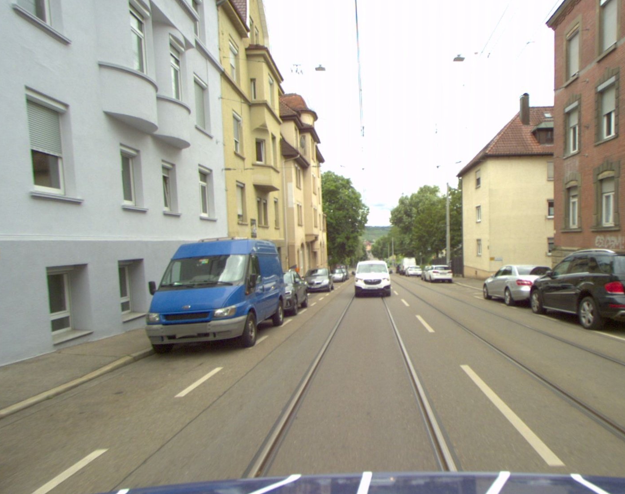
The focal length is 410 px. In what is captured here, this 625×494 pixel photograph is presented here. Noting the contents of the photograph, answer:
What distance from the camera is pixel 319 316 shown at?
1382cm

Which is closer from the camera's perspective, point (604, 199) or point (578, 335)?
point (578, 335)

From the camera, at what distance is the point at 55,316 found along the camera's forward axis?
9.34 meters

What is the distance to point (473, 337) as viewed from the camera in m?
8.57

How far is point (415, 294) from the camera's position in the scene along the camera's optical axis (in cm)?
2080

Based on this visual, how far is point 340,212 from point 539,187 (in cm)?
3509

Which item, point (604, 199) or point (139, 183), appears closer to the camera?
point (139, 183)

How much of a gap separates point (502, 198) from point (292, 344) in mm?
25026

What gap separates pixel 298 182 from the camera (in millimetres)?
36607

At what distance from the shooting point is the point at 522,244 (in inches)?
1119

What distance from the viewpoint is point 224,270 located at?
9.80 meters

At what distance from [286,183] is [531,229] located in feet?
63.7

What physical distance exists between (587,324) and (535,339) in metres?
1.33

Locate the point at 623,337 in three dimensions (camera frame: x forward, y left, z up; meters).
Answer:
(7.70, -6.62, -1.91)

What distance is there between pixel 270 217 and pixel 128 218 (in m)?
14.7

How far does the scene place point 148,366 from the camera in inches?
322

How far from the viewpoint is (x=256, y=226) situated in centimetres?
2234

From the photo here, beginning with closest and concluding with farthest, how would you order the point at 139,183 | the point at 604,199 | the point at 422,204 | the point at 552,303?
1. the point at 552,303
2. the point at 139,183
3. the point at 604,199
4. the point at 422,204

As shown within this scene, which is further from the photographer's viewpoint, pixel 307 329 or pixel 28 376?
pixel 307 329

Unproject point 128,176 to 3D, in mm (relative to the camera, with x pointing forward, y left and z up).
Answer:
(11664, 4724, 1832)

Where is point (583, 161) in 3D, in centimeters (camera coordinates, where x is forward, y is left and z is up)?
(1550, -1117, 350)

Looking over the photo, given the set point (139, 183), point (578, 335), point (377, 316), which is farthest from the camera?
point (377, 316)

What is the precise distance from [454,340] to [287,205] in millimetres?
26738
